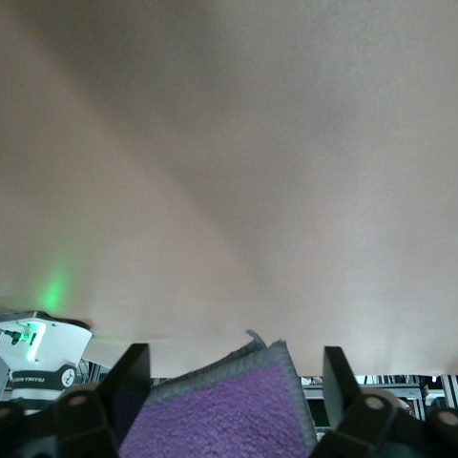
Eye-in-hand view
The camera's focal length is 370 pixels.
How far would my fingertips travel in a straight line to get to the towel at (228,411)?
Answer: 2.6 cm
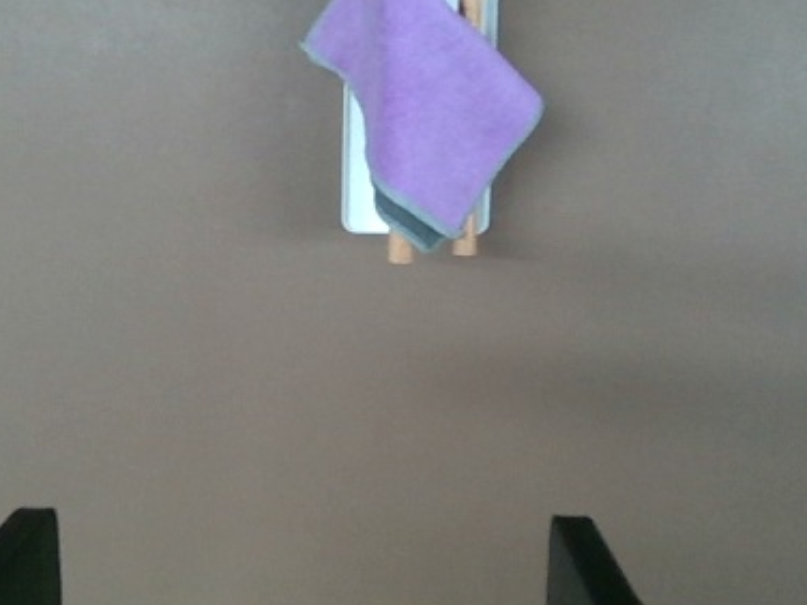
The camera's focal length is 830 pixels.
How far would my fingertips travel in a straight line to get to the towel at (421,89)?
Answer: 34.3 cm
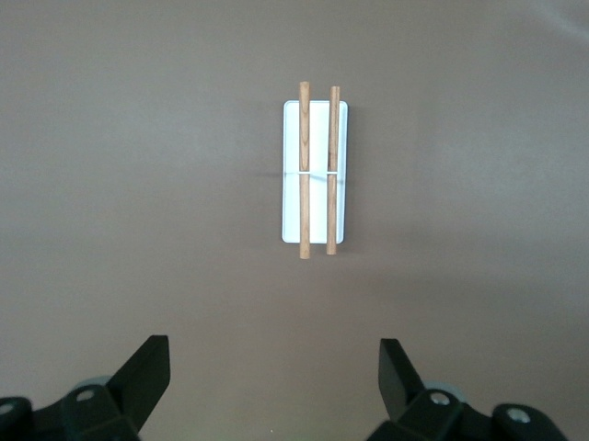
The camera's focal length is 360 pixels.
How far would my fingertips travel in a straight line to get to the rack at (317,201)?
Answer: 43.0 cm
